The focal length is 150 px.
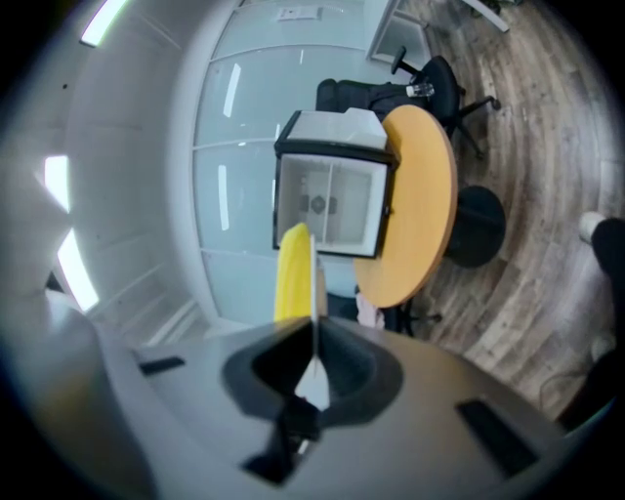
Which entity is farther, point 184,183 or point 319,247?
point 184,183

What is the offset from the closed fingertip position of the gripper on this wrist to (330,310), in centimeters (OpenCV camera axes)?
(16.4, 56.5, 127.5)

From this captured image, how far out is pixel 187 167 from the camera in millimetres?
1120

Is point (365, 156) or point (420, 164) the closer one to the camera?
point (420, 164)

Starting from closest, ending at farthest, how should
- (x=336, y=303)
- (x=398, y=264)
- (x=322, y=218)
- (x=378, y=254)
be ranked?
(x=398, y=264) → (x=378, y=254) → (x=322, y=218) → (x=336, y=303)

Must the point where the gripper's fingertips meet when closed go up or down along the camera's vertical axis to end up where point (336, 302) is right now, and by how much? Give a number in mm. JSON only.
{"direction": "down", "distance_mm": 485}

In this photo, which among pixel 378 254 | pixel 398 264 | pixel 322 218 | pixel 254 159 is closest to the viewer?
pixel 398 264

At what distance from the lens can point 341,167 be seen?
579mm

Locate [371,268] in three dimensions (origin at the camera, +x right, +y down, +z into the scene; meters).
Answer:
(0.285, 0.104, 0.706)

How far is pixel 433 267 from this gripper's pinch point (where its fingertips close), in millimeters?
365

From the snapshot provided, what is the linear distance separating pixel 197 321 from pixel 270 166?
7.815ft

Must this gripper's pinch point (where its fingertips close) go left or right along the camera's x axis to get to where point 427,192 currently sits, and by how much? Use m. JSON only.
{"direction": "right", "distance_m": 0.312}

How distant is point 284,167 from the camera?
52.5cm

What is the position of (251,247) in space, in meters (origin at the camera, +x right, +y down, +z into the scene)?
(-0.615, 0.002, 1.369)

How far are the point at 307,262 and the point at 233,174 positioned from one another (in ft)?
4.586

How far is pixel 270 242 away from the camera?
1.337 m

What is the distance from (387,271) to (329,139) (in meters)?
0.544

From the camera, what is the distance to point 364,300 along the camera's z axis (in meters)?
1.191

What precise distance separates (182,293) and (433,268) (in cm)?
274.1

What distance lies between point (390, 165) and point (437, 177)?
24.0 centimetres

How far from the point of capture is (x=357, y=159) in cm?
48.8

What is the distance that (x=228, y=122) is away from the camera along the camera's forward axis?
0.974 m

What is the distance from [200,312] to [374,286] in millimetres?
2426

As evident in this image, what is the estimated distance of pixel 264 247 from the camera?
1.359m

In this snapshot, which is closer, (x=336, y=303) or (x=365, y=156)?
(x=365, y=156)

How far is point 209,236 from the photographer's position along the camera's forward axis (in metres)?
1.369

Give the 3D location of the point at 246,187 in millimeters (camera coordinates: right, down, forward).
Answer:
(-597, -530, 1173)
